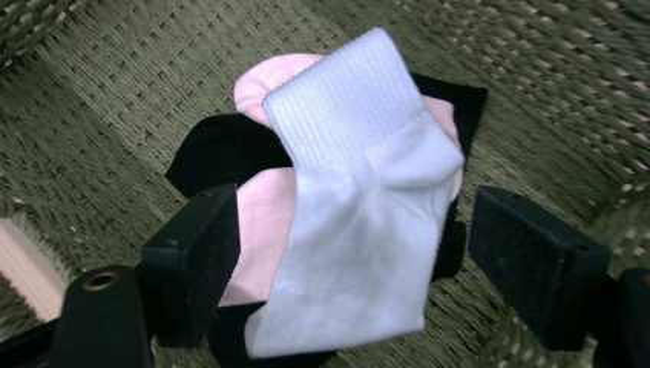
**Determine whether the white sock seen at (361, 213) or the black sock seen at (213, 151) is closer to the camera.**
the white sock

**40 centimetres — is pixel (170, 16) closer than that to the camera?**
yes

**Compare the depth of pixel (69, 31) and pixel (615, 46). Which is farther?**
pixel (69, 31)

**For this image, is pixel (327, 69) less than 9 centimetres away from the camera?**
no

